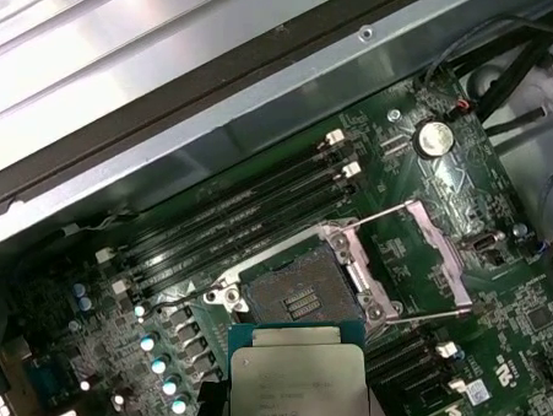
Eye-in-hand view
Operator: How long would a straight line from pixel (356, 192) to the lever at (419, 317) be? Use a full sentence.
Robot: A string stretched from pixel (356, 192) to the lever at (419, 317) would measure 83 mm.
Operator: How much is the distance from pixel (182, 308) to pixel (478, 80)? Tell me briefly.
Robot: The distance from pixel (182, 308) to pixel (478, 80) is 231 mm.
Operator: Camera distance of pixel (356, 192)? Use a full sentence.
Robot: Relative to the camera, pixel (356, 192) sits at a depth of 288 mm.
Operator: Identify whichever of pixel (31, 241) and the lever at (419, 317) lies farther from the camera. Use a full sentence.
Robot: Ranking pixel (31, 241) and the lever at (419, 317) by depth, the farther comes out as the lever at (419, 317).
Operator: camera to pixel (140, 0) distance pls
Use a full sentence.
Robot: Relative to the camera, pixel (140, 0) sits at a depth of 309 mm.
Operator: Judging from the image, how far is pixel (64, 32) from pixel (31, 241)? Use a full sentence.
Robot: Measured point to point, pixel (64, 32) and pixel (31, 241) are 152 mm apart.
